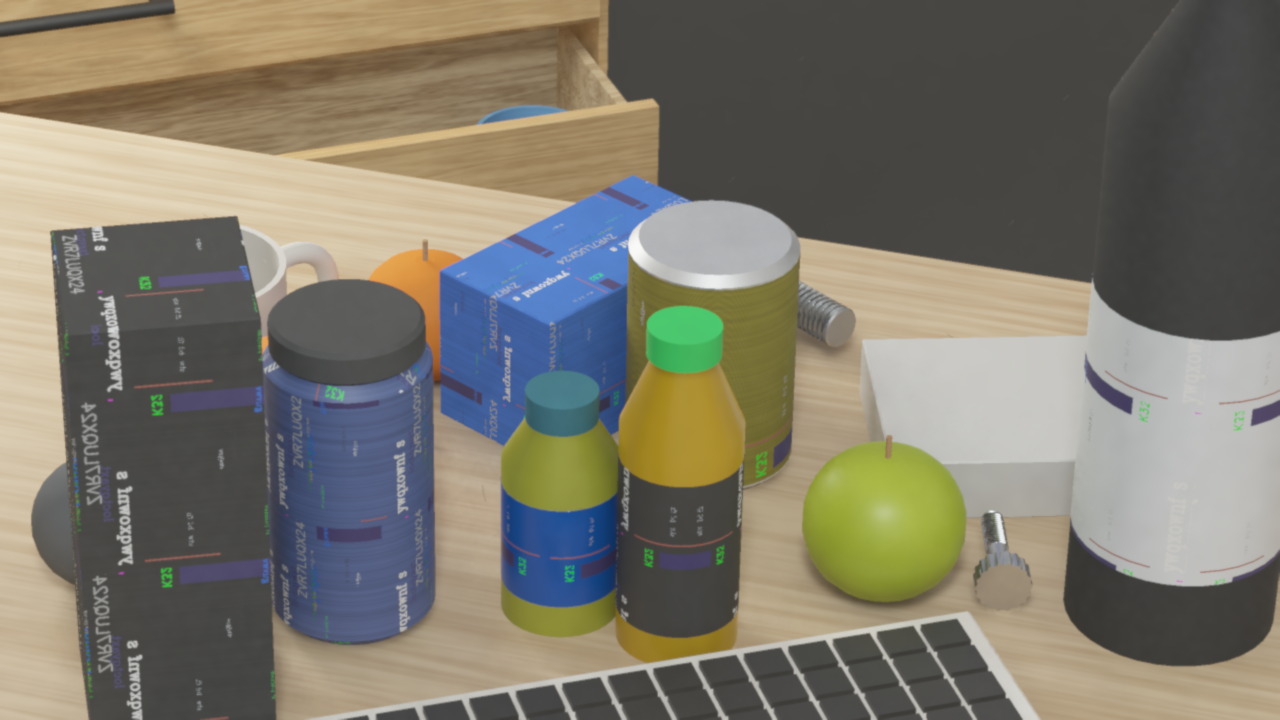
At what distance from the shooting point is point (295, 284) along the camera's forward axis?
5.940 ft

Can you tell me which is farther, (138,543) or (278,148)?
(278,148)

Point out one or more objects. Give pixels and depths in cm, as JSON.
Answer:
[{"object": "bolt", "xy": [1000, 568], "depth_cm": 157.5}, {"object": "box", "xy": [166, 469], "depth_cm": 142.3}]

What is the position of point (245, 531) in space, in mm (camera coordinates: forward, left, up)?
(1444, 150, -65)

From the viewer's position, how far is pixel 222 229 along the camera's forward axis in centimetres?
145.4

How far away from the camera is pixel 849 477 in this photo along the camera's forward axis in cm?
156.4

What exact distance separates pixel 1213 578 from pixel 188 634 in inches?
16.21

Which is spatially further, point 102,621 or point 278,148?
point 278,148

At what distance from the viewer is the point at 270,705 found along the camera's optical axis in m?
1.487

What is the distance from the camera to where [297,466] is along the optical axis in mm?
1512

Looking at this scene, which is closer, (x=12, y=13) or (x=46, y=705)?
(x=46, y=705)

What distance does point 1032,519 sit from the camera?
64.84 inches

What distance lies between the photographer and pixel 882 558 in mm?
1555

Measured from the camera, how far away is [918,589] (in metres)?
1.571

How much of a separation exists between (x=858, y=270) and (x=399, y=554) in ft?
1.243

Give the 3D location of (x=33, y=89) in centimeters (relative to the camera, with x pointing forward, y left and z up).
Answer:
(266.6, 42.6, 19.0)

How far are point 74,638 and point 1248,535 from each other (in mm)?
480

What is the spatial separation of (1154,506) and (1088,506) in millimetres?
36
